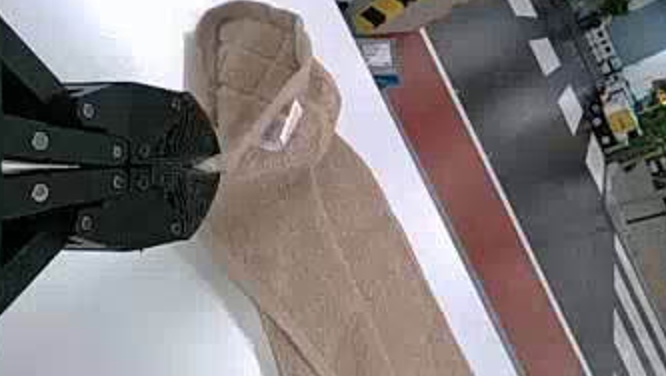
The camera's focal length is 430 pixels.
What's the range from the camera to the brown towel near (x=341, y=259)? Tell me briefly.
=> Roughly 1.1 ft.
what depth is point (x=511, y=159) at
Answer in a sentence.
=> I'd say 11.2 ft.
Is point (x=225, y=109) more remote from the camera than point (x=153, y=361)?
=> Yes
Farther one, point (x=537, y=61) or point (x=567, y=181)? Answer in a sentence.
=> Point (x=537, y=61), it's more distant.
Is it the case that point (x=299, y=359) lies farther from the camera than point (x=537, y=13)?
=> No
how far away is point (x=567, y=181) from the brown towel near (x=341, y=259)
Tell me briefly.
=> About 16.4 ft, straight-line.
